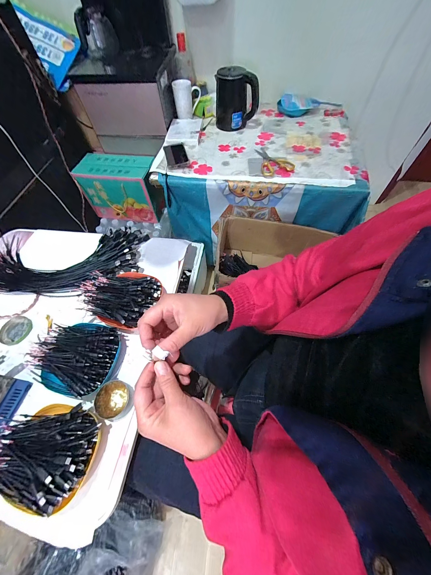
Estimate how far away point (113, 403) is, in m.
0.394
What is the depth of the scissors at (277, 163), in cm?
77.0
